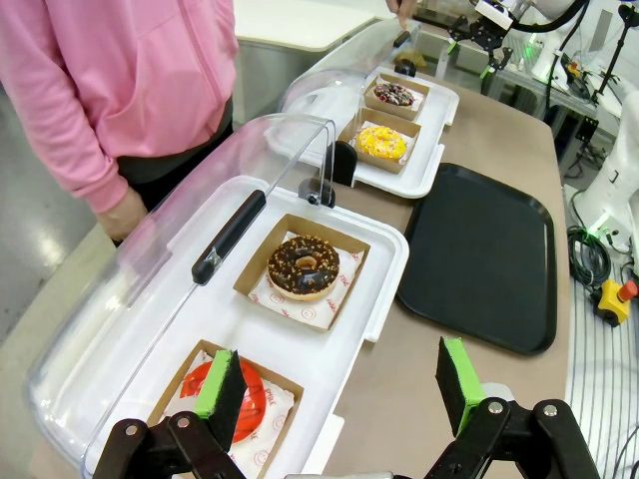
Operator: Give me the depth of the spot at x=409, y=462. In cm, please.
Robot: 34.0
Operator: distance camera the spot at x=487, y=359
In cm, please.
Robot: 42.4
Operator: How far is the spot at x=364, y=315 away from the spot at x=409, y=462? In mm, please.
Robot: 192
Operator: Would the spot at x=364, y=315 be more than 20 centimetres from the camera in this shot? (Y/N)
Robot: Y
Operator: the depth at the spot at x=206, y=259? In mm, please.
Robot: 243
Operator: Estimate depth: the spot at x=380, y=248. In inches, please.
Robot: 20.3
